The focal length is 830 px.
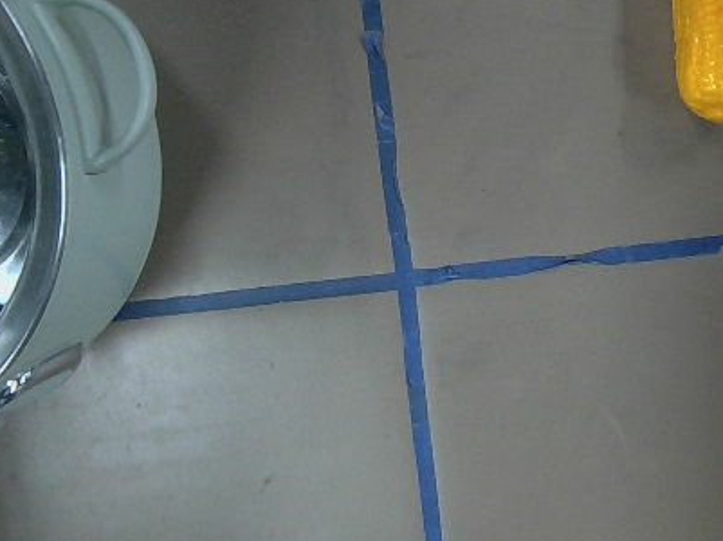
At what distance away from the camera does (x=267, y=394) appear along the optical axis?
48.0 cm

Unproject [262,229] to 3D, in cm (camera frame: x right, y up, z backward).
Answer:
(-5.5, 2.2, -46.4)

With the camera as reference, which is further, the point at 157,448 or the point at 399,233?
the point at 157,448

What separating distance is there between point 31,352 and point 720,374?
35.4cm

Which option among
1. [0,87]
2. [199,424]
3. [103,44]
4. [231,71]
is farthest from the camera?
[199,424]

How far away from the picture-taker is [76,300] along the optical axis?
1.207ft

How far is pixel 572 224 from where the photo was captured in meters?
0.45

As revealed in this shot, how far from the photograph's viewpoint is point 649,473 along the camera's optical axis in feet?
1.54

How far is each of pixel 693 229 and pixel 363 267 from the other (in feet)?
0.59

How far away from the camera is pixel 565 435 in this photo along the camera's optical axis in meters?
0.47

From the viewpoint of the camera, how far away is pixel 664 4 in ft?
1.40

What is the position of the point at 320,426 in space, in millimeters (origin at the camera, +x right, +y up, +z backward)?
(-24, -90, -481)

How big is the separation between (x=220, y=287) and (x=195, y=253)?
0.02m

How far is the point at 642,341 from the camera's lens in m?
0.46

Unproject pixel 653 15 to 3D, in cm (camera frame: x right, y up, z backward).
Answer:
(15.2, 13.3, -42.7)

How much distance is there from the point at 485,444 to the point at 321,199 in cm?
16.8

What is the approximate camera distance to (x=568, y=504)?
0.48 metres

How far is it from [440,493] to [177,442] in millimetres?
155

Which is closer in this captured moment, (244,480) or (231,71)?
(231,71)

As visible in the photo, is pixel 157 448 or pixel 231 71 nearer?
pixel 231 71

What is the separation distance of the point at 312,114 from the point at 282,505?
0.23 meters

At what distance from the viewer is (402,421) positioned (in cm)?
47.6

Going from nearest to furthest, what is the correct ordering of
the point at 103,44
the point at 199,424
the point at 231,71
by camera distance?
the point at 103,44
the point at 231,71
the point at 199,424
